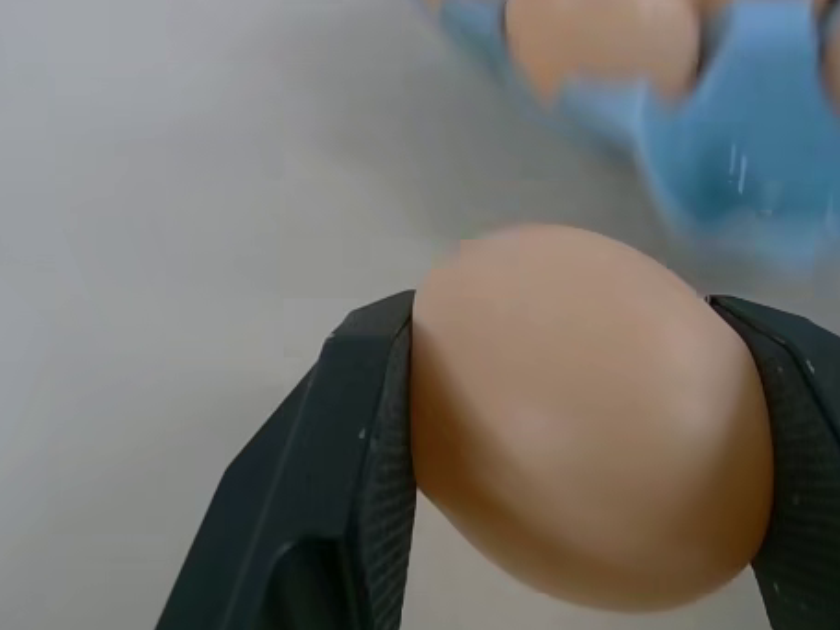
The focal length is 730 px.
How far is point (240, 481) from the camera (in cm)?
6.6
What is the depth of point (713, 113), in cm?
15.3
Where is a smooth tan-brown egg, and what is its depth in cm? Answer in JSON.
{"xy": [595, 448], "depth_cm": 7.4}
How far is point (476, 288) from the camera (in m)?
0.09
